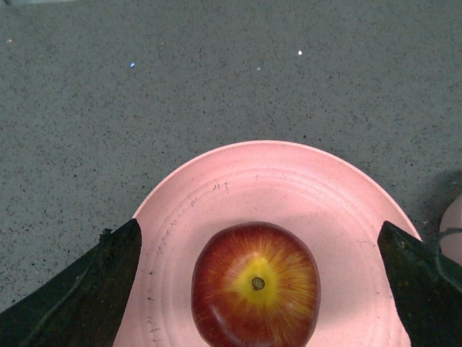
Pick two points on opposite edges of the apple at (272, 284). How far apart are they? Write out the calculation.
True size ≈ 7.0 cm
Opposite edges: (192, 284), (320, 284)
Size in pixels = 320 − 192 = 128 px
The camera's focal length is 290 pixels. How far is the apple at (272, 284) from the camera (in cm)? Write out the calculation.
Depth = focal length × true size ÷ size in pixels = 290 × 7.0 ÷ 128 = 15.9 cm
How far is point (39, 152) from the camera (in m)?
0.28
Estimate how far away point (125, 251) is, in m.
0.09
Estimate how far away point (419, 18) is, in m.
0.35
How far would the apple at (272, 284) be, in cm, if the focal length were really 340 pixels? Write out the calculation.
Depth = focal length × true size ÷ size in pixels = 340 × 7.0 ÷ 128 = 18.6 cm
